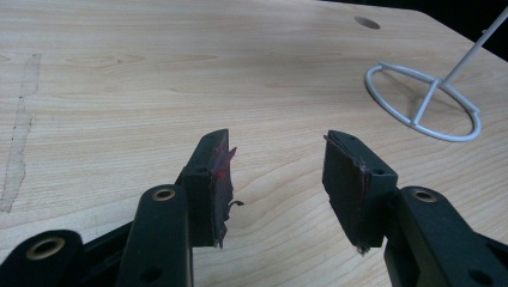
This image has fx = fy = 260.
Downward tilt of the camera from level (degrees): 46
